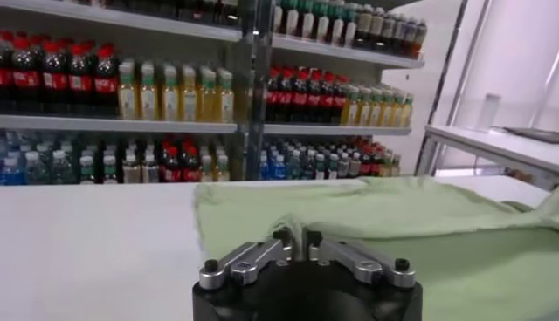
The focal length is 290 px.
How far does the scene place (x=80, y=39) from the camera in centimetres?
114.7

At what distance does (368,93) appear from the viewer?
1420 millimetres

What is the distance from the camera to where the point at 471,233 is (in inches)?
16.34

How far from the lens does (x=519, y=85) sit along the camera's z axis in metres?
2.747

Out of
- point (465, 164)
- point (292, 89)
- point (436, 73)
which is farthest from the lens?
point (465, 164)

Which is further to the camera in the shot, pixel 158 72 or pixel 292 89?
pixel 292 89

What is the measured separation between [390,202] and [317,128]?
866 mm

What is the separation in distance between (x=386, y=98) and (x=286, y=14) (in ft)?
2.153

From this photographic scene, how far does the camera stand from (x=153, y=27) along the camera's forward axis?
0.964 m

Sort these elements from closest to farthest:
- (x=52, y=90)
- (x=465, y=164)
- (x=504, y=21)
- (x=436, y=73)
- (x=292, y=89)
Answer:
(x=52, y=90)
(x=292, y=89)
(x=436, y=73)
(x=504, y=21)
(x=465, y=164)

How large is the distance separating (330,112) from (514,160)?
75.7 centimetres

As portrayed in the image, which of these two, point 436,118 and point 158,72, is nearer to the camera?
point 158,72

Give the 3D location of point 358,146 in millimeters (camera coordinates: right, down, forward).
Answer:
(421, -89, 1584)

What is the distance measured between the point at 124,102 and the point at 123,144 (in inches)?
10.98

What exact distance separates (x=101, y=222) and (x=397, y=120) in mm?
1494

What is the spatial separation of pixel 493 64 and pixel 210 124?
8.783 ft

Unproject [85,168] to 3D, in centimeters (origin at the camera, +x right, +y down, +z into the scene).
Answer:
(-71.8, 2.1, 103.4)

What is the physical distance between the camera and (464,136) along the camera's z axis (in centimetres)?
126.1

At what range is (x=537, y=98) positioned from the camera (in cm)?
291.6

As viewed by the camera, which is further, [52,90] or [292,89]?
[292,89]

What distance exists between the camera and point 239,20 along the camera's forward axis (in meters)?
1.093

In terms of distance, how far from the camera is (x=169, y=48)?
1272mm

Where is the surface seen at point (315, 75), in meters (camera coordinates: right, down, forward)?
(0.154, -0.403, 1.319)
